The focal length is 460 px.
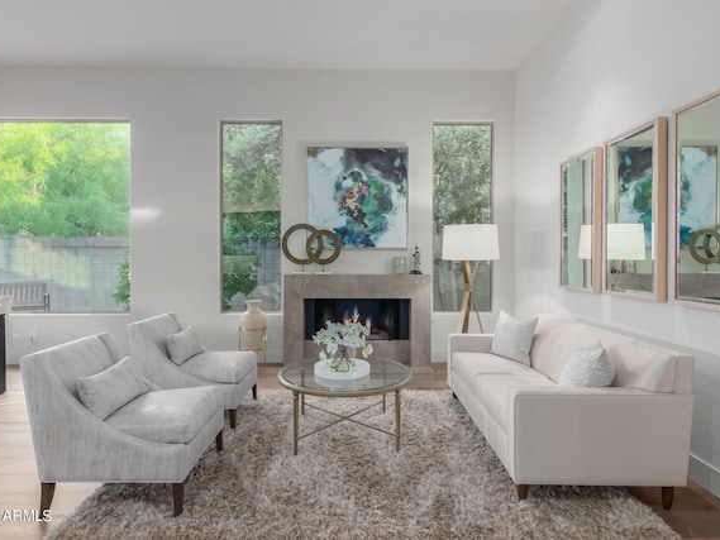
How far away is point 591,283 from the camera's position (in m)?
3.62

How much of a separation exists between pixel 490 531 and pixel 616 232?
2.27m

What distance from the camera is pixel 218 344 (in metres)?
5.52

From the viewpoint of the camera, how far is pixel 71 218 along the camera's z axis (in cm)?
560

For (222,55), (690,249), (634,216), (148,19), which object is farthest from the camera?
(222,55)

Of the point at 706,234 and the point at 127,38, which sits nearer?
the point at 706,234

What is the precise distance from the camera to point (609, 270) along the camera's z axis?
11.2 feet

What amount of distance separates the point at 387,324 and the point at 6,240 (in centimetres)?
461

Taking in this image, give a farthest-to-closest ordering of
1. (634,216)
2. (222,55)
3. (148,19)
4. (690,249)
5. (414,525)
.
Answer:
(222,55) > (148,19) > (634,216) > (690,249) > (414,525)

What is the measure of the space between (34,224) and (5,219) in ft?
1.13

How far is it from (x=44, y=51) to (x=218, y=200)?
2325 mm

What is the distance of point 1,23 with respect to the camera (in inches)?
175

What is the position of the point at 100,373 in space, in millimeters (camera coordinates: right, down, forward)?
(-1339, 537, 2429)

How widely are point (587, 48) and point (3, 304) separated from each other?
5521 mm

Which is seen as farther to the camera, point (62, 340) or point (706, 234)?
point (62, 340)

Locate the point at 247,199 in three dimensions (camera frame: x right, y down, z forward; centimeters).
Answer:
(-134, -85, 558)

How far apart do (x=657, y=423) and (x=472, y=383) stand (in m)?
1.20

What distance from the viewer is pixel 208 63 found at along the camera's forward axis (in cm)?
534

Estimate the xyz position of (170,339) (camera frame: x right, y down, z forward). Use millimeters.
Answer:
(-1384, 509, 3422)

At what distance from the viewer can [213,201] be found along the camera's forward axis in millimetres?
5501

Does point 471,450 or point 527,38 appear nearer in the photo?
point 471,450

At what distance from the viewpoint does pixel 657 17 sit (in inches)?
113

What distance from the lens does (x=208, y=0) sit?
3997 millimetres
